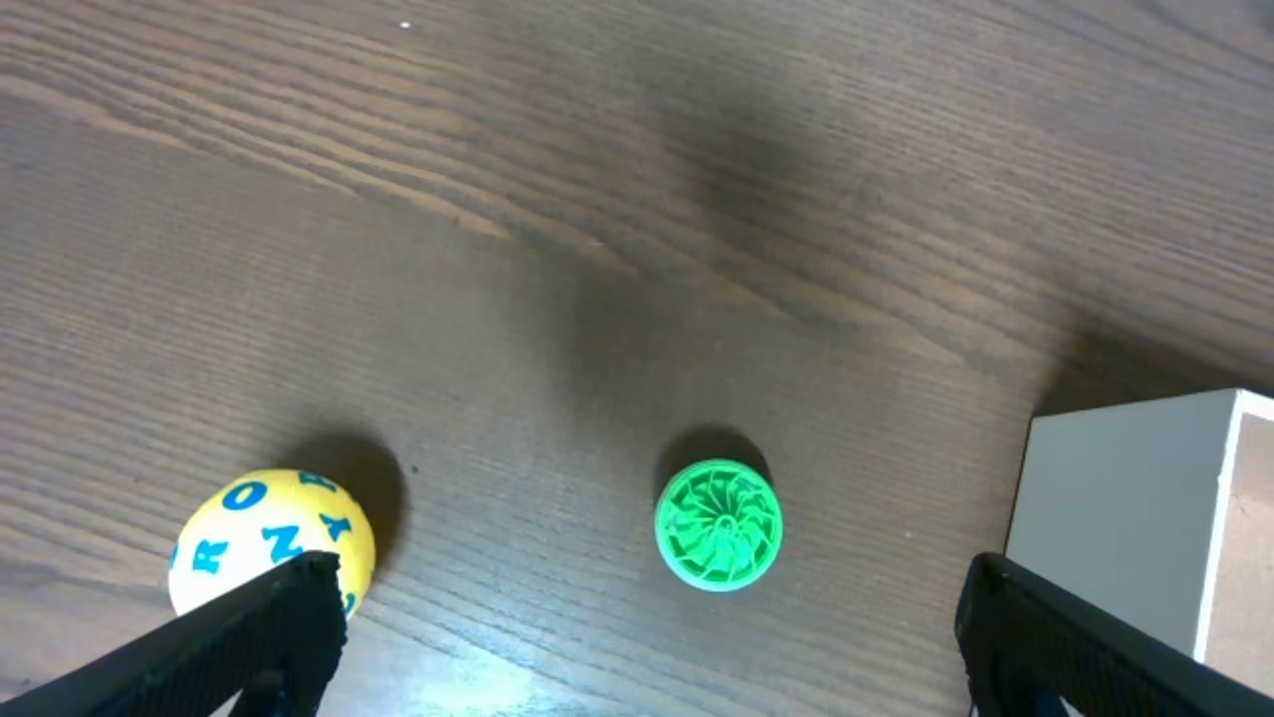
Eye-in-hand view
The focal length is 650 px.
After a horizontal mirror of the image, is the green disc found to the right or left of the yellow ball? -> left
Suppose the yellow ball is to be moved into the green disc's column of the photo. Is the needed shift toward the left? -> no
